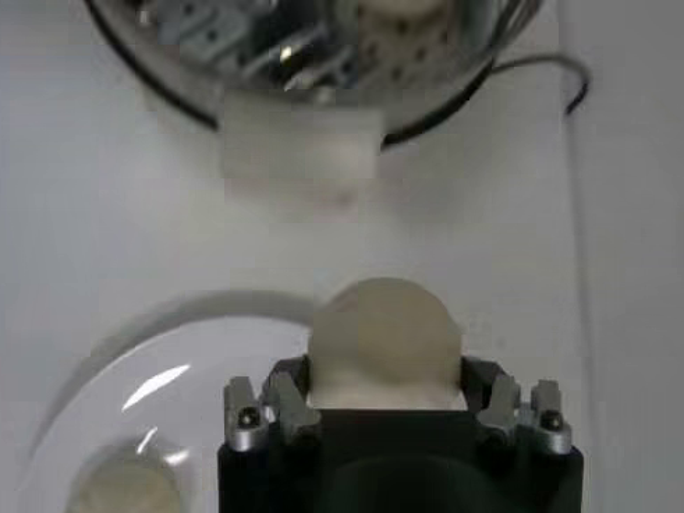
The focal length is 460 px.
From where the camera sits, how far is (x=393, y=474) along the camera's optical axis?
13.1 cm

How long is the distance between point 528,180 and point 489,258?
102 millimetres

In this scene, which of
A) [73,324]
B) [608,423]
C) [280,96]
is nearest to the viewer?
[280,96]

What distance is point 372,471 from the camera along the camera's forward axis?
0.131m

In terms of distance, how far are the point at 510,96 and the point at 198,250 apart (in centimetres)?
37.7

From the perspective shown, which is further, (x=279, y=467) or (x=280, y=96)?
(x=280, y=96)

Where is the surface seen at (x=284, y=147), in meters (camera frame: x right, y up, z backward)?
(-0.030, 0.058, -0.246)

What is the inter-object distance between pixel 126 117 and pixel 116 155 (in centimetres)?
3.8

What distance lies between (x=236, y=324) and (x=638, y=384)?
41.2 cm

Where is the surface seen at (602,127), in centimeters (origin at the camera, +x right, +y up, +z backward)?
(29.7, 14.7, -50.4)

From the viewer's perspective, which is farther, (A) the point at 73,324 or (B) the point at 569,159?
(B) the point at 569,159

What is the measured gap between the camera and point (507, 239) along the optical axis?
0.477 m

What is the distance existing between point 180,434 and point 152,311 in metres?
0.108

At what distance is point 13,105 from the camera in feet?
1.388

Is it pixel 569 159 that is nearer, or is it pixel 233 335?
pixel 233 335

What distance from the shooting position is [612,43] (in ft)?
1.728

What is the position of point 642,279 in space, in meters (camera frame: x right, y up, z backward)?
(0.327, -0.025, -0.478)

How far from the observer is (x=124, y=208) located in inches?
16.63

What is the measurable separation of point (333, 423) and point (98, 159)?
37.6 centimetres

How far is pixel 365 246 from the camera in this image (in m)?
0.451

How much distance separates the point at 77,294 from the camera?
15.90 inches

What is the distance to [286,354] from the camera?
0.407 metres

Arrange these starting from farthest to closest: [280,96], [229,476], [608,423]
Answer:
[608,423] > [280,96] > [229,476]
